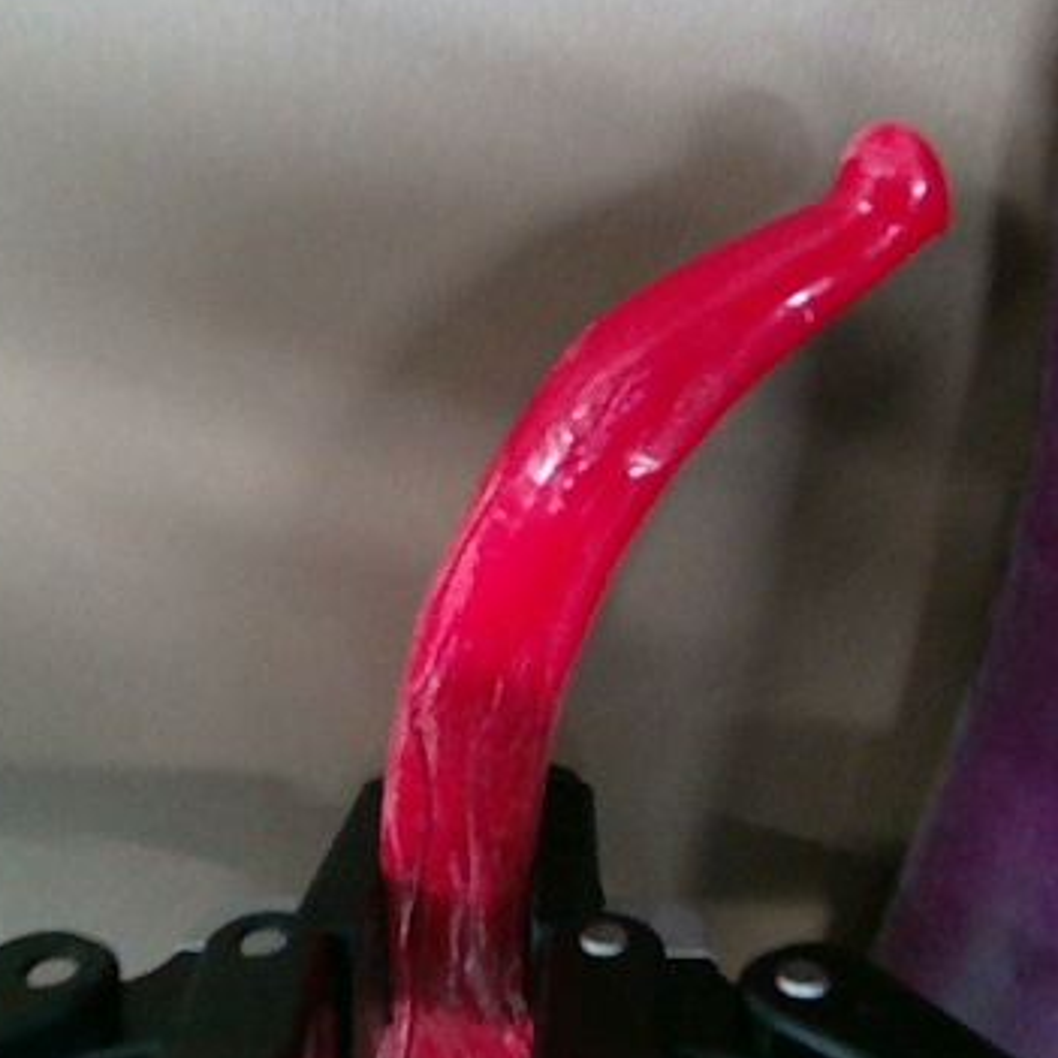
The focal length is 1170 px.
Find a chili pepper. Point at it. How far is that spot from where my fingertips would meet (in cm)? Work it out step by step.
Where the fingertips would meet: pixel (469, 852), depth: about 16.4 cm
Chili pepper: pixel (658, 369), depth: about 11.7 cm
Forward = object depth - fingertip depth = 11.7 - 16.4 = -4.7 cm
Right of the fingertips: about 2.2 cm
Down from the fingertips: about -6.6 cm
Distance = sqrt(forward^2 + right^2 + down^2) = sqrt((-4.7)^2 + 2.2^2 + (-6.6)^2) = 8.4 cm
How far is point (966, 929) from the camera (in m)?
0.132
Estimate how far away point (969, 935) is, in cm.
13.2
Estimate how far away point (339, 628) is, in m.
0.146
